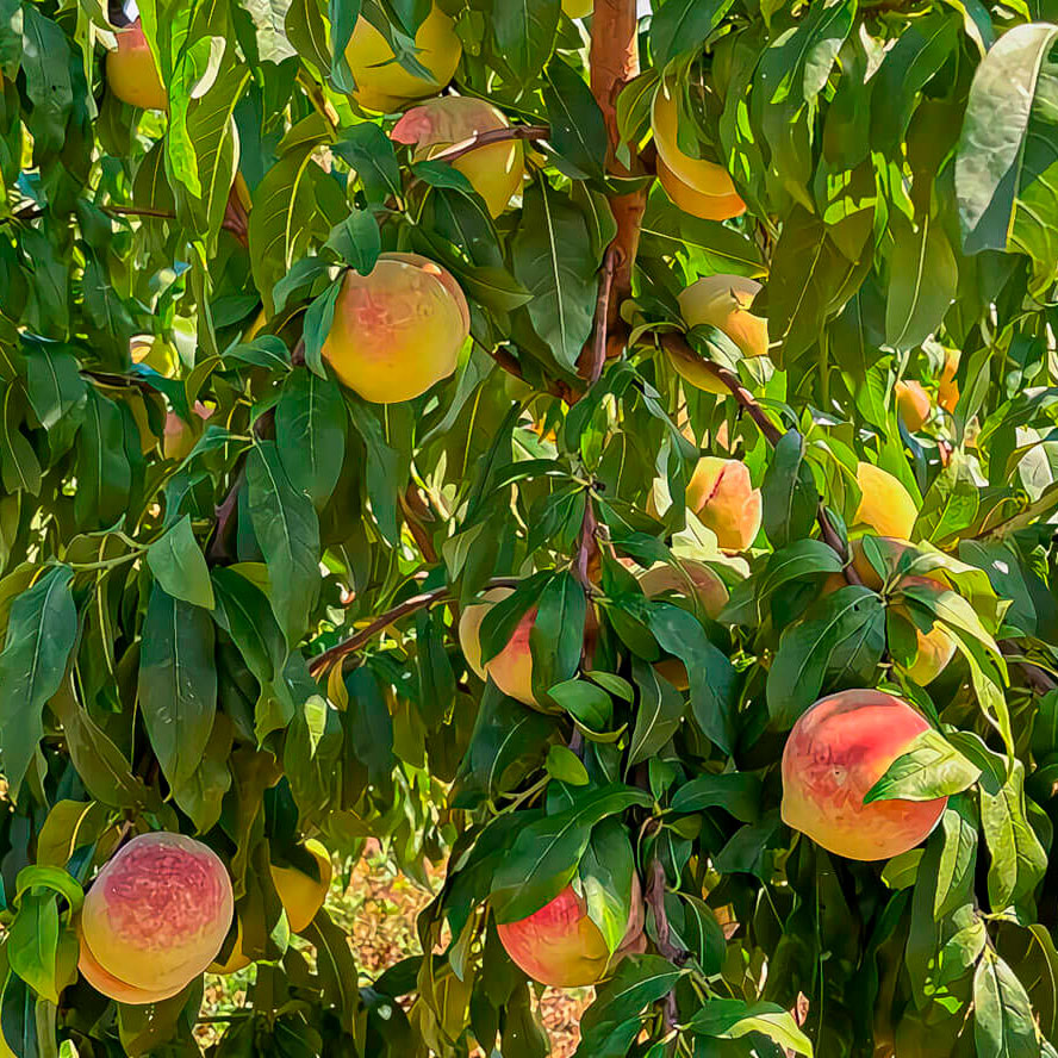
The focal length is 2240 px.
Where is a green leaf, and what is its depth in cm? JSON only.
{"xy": [176, 682], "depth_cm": 106.7}
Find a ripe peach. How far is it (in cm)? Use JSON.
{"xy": [848, 775], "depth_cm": 103.4}
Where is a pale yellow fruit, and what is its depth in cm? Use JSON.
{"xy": [397, 329], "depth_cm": 106.8}
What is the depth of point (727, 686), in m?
1.131
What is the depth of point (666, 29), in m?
1.031
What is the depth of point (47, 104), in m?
1.335
